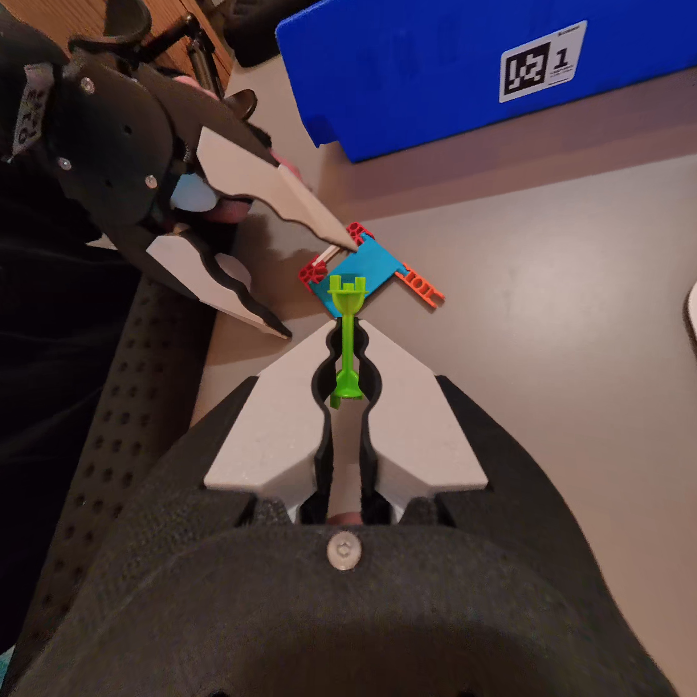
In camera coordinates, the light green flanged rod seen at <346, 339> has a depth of 12.7 cm.
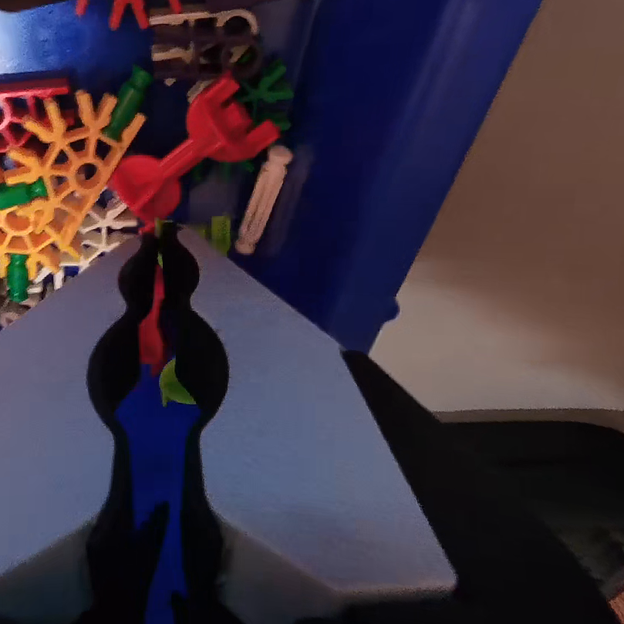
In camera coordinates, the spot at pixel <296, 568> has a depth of 6.7 cm.
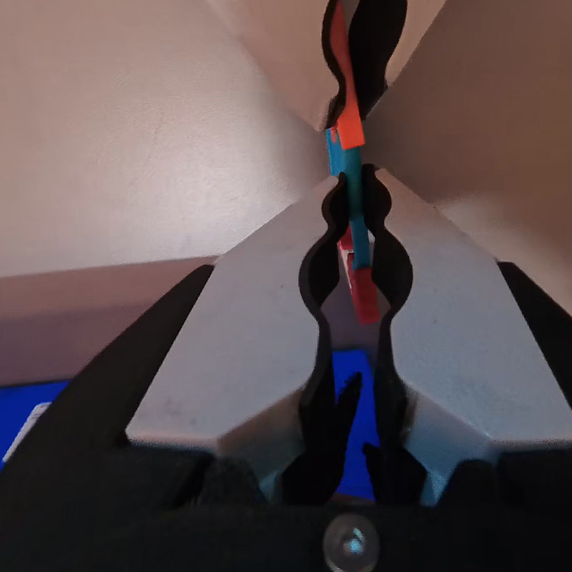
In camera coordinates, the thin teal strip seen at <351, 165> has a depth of 12.3 cm.
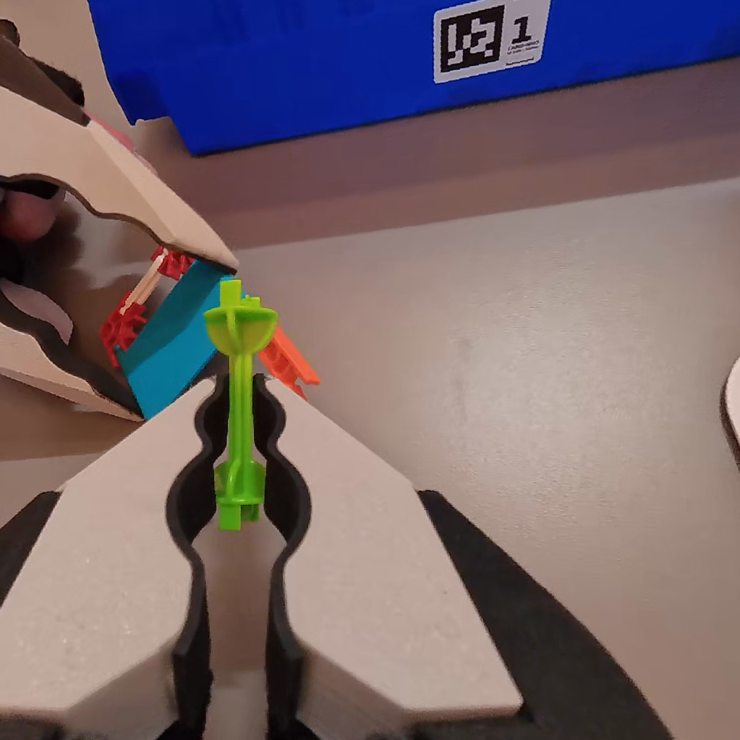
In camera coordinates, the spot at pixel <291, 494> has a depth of 9.9 cm.
